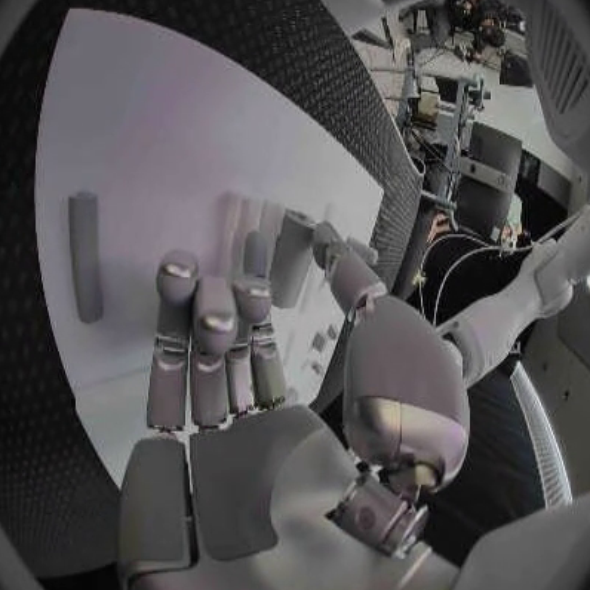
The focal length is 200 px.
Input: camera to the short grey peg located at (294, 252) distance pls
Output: 5.8 inches.
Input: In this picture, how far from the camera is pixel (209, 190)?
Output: 4.4 inches.
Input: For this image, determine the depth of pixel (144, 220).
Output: 3.5 inches.
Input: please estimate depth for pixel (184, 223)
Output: 4.2 inches.
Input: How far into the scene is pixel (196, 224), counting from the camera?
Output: 4.5 inches.
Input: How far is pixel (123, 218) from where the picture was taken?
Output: 3.1 inches.
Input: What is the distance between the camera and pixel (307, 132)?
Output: 5.8 inches.
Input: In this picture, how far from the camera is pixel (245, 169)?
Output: 4.9 inches.
